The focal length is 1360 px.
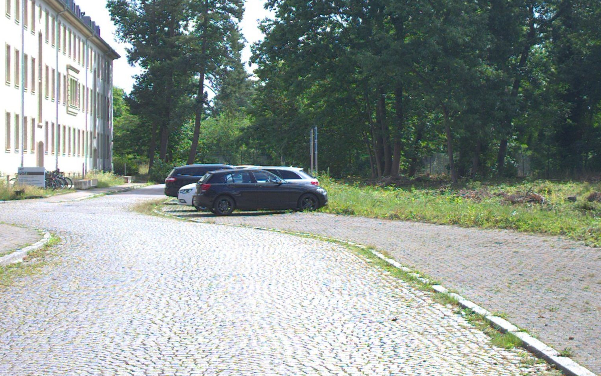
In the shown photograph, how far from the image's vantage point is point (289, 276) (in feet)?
62.2

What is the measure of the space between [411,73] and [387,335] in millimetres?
66515

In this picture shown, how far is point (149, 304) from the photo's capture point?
15.0 m

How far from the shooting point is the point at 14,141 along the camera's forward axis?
6949 centimetres

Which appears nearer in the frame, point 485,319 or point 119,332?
point 119,332

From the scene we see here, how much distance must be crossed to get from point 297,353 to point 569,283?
318 inches

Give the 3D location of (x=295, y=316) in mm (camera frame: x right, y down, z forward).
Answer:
(-53, 1317, 13995)

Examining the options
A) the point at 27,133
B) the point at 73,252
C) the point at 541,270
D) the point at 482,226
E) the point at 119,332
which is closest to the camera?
the point at 119,332

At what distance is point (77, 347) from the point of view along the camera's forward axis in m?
11.4

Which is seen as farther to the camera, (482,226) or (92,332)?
(482,226)

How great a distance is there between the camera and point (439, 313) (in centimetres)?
1501

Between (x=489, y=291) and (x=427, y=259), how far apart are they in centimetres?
588

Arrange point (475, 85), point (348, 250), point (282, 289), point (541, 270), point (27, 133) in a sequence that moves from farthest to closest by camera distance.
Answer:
1. point (475, 85)
2. point (27, 133)
3. point (348, 250)
4. point (541, 270)
5. point (282, 289)

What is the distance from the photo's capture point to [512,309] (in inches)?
594

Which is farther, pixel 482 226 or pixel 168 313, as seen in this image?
pixel 482 226

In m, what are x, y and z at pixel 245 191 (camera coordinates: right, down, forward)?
(-1.73, 0.11, 42.53)

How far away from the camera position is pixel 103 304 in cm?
1495

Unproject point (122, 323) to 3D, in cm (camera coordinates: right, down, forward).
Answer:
(-173, 130, 1315)

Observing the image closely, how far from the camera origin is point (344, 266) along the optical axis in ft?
70.4

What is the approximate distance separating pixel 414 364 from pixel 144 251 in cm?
1367

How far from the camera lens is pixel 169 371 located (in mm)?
10142

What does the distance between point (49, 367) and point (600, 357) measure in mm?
4598

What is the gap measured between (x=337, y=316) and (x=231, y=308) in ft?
3.94
